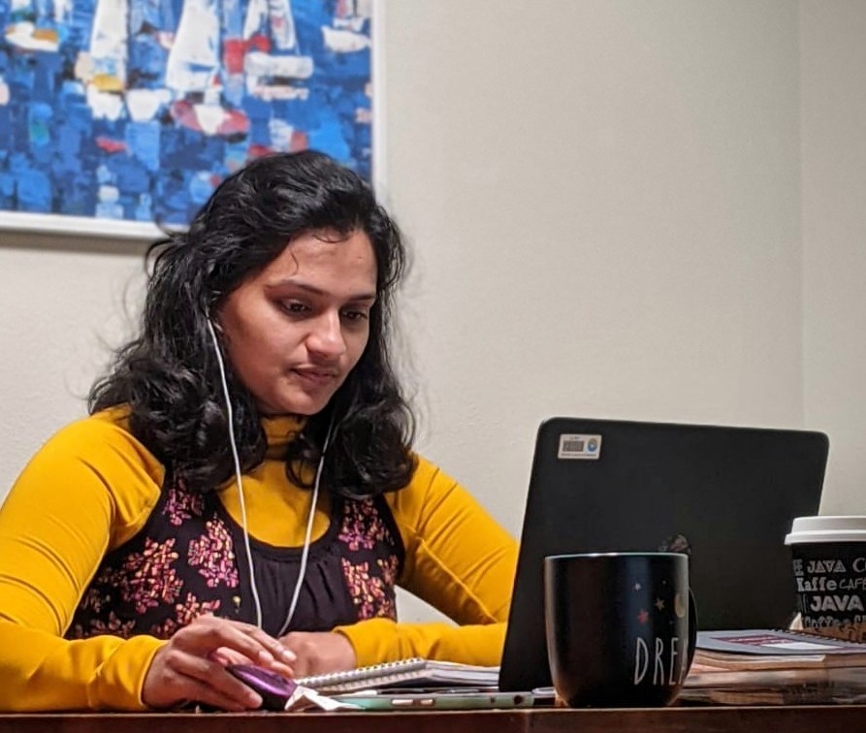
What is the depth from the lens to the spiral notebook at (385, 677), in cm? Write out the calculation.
Opposite edges: (297, 680), (499, 671)
Real size across the line of sight ≈ 16.2 cm
Apparent size = √((499 - 297)² + (680 - 671)²) = 202 px
Focal length ≈ 2360 px
Depth = focal length · real size / apparent size = 2360 · 16.2 / 202 = 189.3 cm
